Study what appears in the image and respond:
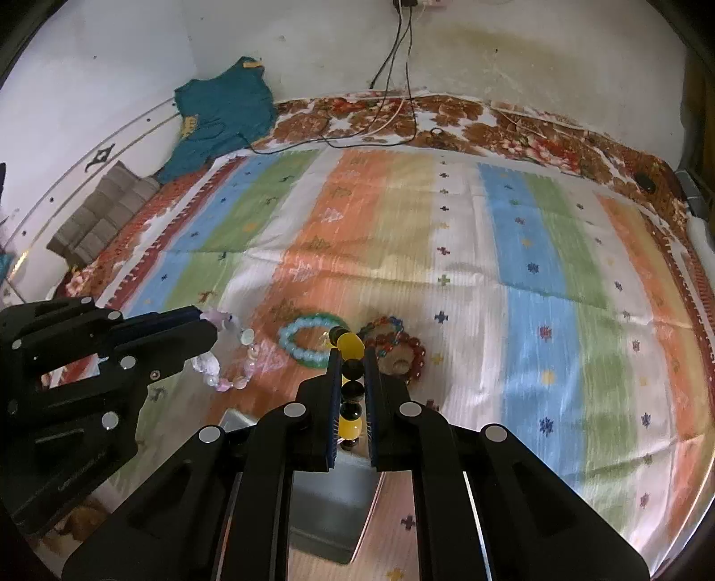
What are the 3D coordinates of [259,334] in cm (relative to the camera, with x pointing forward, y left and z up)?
(31.8, 11.8, -5.1)

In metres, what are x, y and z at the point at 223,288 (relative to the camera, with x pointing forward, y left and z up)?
(0.371, 0.196, 0.006)

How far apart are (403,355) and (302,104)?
3.154 feet

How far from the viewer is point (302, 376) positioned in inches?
11.39

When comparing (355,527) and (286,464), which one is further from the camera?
(355,527)

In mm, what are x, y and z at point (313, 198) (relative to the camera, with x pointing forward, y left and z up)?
(491, 81, 175)

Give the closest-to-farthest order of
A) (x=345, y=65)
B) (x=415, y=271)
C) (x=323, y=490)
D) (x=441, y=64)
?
1. (x=323, y=490)
2. (x=415, y=271)
3. (x=441, y=64)
4. (x=345, y=65)

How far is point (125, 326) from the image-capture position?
91 millimetres

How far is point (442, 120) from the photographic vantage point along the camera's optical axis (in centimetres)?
67.3

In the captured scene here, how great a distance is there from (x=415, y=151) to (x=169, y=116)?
3.243 ft

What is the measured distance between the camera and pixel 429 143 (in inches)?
24.49

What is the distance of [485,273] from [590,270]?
0.699 ft

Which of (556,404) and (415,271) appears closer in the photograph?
(556,404)

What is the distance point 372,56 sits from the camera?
682 millimetres

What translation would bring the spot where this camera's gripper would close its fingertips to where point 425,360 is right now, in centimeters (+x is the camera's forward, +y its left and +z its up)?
(15.5, -7.3, -3.7)

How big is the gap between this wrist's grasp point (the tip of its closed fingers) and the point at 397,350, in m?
0.176

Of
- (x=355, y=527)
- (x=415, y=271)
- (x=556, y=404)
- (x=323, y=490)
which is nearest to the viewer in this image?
(x=355, y=527)

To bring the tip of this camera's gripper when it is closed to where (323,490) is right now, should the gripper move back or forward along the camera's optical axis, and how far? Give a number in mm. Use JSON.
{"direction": "forward", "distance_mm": 77}

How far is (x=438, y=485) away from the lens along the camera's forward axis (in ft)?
0.163

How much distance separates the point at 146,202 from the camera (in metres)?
0.604

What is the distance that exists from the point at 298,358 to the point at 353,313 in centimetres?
8.6

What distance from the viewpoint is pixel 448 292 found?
333 millimetres

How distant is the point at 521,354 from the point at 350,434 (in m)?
0.248

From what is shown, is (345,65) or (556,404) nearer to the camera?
(556,404)

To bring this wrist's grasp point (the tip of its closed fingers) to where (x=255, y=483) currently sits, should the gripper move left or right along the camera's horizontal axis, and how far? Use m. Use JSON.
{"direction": "left", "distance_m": 0.024}

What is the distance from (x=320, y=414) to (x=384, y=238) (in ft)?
1.163

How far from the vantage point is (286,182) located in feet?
1.792
